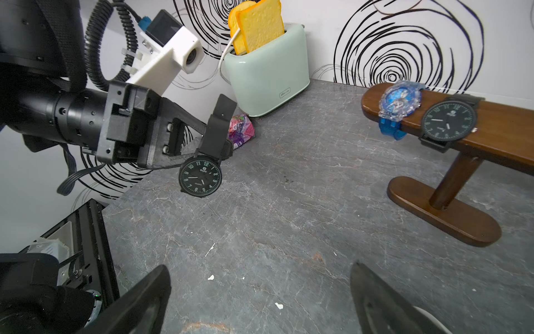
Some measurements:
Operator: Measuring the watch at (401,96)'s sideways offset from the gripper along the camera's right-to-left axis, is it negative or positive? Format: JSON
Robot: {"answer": "negative"}
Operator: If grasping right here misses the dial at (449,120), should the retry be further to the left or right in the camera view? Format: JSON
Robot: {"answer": "right"}
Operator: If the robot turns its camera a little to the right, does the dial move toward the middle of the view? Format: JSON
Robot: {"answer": "yes"}
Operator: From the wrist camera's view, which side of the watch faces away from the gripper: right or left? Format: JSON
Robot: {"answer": "right"}
